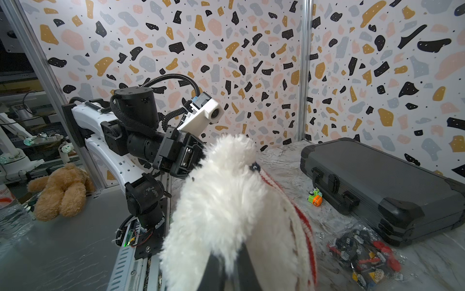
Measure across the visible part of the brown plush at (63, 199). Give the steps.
True size ≈ 17.6 cm
Edge pixels: (51, 173), (72, 216)
Size in the image = √((72 − 51)² + (216 − 173)²) = 48 px
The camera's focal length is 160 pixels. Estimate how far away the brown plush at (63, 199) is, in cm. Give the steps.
Depth = focal length × true size ÷ size in the image = 160 × 17.6 ÷ 48 = 58.7 cm
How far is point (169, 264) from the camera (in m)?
0.085
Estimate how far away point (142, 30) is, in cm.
61.0
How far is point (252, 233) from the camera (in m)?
0.077
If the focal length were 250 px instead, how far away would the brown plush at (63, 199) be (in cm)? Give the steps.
Depth = focal length × true size ÷ size in the image = 250 × 17.6 ÷ 48 = 91.7 cm
